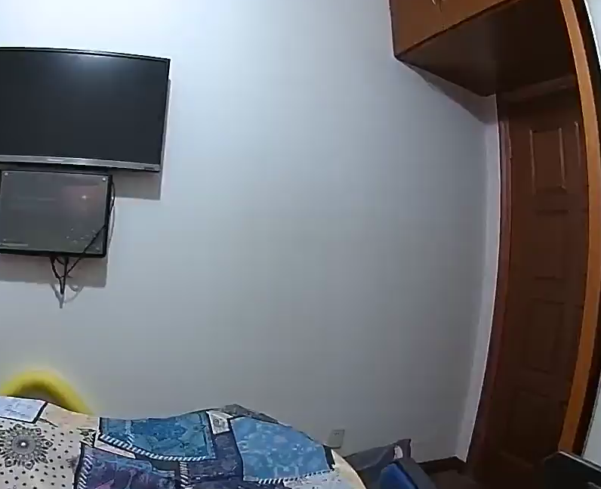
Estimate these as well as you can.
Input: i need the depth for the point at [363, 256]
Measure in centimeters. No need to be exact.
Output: 201
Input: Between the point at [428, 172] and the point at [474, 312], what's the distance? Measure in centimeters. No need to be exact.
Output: 75
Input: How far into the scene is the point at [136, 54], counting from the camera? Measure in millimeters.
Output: 1538
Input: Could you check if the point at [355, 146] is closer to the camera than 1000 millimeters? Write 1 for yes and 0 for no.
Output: 0
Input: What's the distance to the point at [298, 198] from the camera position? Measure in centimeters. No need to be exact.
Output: 187
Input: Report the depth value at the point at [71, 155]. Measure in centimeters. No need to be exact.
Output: 142
